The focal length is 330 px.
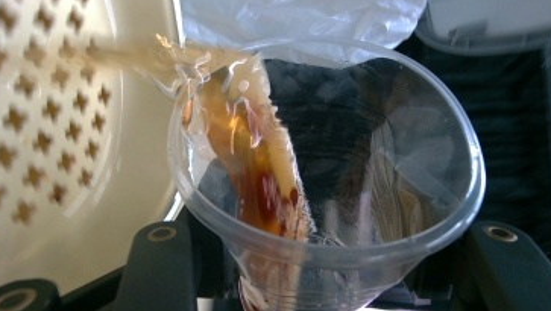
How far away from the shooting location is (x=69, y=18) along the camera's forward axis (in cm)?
11.2

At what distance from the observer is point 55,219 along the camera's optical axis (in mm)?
113

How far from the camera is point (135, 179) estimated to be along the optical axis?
0.136 metres

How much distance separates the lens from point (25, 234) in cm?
10.3

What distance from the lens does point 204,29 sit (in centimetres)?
24.1

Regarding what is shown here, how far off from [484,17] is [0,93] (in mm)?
344

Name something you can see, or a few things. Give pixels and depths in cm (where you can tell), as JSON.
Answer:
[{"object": "cup", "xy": [384, 172]}, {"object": "strainer", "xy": [37, 117], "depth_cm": 10.3}]

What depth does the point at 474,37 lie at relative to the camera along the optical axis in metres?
0.287

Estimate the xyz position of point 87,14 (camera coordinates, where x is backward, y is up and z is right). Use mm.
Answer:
(-120, 51, -68)

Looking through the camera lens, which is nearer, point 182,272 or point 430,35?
point 182,272

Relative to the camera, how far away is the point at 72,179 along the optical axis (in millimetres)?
118

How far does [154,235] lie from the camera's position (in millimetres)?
70

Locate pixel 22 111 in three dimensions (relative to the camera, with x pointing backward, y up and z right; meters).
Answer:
(-0.098, 0.013, -0.076)

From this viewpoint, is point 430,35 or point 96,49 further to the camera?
point 430,35

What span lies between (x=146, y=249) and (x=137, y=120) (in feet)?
0.288

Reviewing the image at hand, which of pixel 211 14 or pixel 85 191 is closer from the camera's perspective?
pixel 85 191

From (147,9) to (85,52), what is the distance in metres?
0.029

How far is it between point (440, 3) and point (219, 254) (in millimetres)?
336
